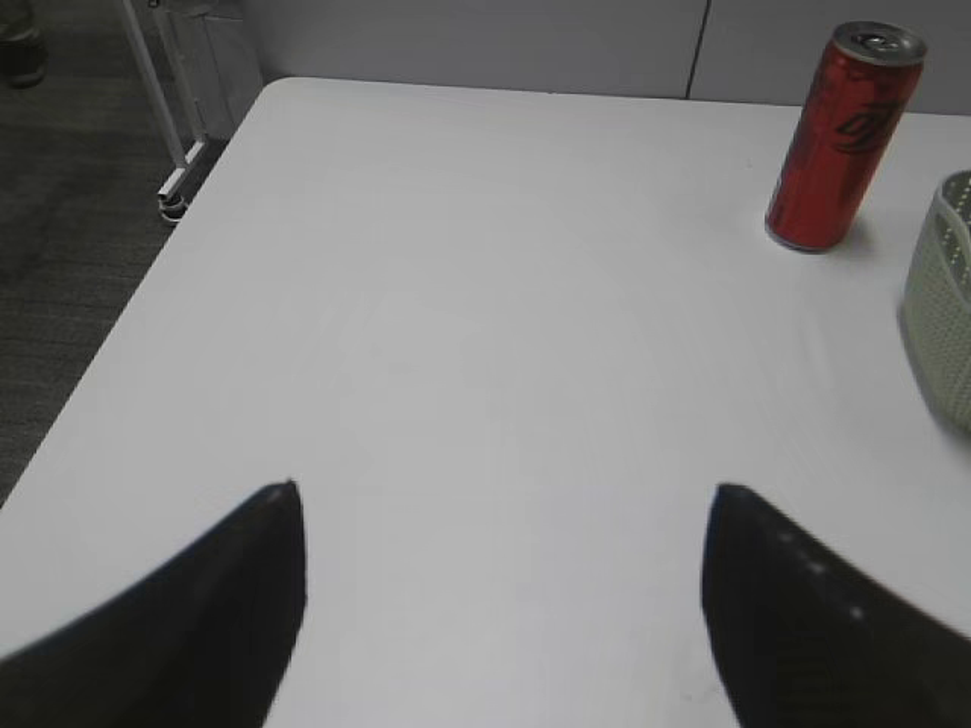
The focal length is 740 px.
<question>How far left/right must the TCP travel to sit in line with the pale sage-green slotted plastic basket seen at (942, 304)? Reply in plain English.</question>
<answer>The arm's lateral step to align the jaws with the pale sage-green slotted plastic basket seen at (942, 304) is 24.6 cm right.</answer>
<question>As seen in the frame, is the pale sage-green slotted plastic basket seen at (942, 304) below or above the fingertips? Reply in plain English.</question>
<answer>In the frame, the pale sage-green slotted plastic basket seen at (942, 304) is above the fingertips.</answer>
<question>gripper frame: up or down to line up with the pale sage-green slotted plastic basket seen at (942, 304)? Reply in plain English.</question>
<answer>For pointing at the pale sage-green slotted plastic basket seen at (942, 304), the required vertical shift in the gripper's frame is down.</answer>
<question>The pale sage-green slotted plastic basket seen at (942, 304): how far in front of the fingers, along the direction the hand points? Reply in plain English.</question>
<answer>Ignoring sideways offset, the pale sage-green slotted plastic basket seen at (942, 304) is ahead of the fingertips along the tool axis by 29.6 cm.</answer>
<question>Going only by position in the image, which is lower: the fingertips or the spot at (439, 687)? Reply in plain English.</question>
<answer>In the image, the spot at (439, 687) appears lower than the fingertips.</answer>
